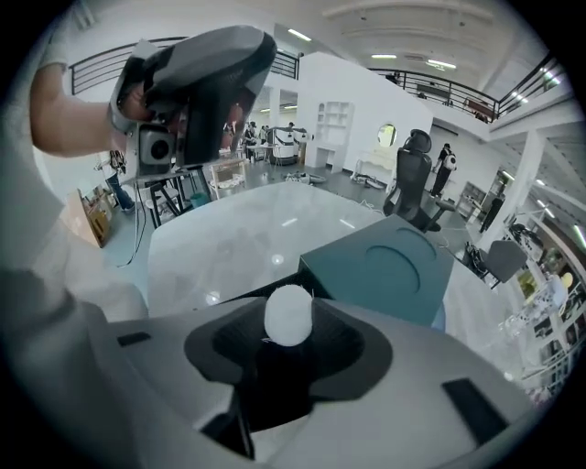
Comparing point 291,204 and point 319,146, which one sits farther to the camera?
point 319,146

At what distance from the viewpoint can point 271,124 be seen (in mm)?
3764

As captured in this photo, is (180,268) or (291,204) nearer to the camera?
(180,268)

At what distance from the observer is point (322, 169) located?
148.56 inches

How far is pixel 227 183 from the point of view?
177.3 centimetres

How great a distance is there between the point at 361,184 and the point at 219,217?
11.186 ft

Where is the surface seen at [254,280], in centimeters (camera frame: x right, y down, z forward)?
(-7.1, 9.2, 24.5)

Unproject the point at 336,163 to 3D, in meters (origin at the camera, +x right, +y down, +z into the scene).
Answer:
(1.217, -1.868, 3.469)

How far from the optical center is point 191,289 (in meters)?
0.218

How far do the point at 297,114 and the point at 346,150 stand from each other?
2.232 m

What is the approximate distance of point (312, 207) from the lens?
17.77 inches

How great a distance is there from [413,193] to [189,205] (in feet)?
8.653

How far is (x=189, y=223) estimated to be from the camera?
0.372 metres

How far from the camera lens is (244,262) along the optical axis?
10.85 inches

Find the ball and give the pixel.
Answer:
[287,314]

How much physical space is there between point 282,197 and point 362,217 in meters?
0.289

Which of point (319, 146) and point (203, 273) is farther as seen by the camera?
point (319, 146)

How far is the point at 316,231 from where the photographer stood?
360 millimetres
